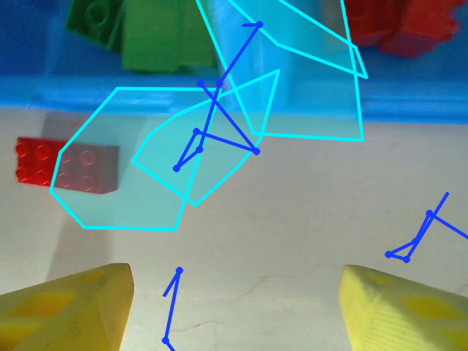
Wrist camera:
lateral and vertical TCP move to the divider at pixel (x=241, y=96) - Right by 0.00m, up by 0.05m.
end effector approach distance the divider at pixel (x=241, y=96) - 0.05m.
